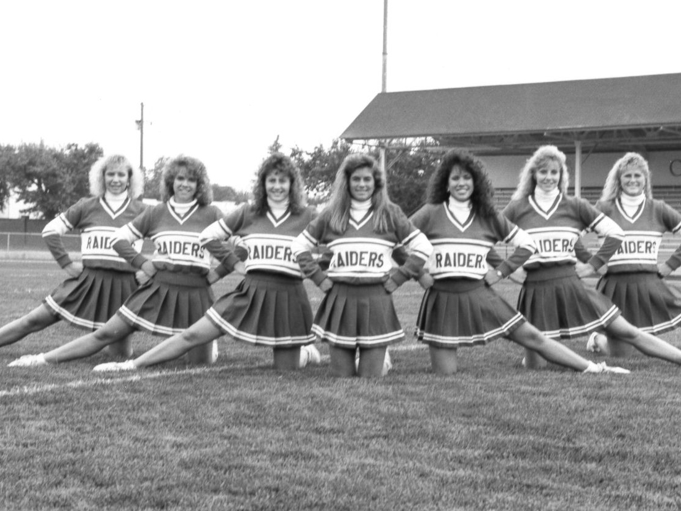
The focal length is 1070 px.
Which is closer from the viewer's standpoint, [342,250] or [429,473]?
[429,473]

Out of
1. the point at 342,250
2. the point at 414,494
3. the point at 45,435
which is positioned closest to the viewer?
the point at 414,494

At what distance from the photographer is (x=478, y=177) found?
22.3 ft

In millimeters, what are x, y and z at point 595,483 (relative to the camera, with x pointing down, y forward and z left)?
(862, 4027, -963)

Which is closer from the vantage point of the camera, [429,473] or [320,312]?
[429,473]

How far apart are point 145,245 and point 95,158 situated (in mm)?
26173

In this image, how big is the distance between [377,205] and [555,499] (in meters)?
3.14

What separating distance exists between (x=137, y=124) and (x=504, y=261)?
44.3 metres

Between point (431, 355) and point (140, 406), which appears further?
point (431, 355)

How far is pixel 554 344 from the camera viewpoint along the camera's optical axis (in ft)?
22.2

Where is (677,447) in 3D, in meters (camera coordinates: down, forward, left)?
(0.83, 4.59, -1.45)

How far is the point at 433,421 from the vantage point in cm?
518

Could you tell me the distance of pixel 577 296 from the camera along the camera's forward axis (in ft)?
23.5

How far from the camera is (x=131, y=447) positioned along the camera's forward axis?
4567 mm

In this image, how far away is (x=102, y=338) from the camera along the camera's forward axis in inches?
278

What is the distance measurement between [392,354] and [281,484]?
4258 millimetres

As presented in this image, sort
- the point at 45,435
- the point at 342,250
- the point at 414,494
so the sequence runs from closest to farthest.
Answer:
the point at 414,494 < the point at 45,435 < the point at 342,250

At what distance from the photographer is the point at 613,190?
7935mm

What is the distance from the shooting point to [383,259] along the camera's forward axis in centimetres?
660

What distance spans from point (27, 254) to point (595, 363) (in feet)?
89.4

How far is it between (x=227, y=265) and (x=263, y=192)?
1.73 feet

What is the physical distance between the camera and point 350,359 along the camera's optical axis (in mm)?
6774

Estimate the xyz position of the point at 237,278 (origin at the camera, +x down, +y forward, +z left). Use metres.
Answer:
(0.46, 21.47, 2.05)
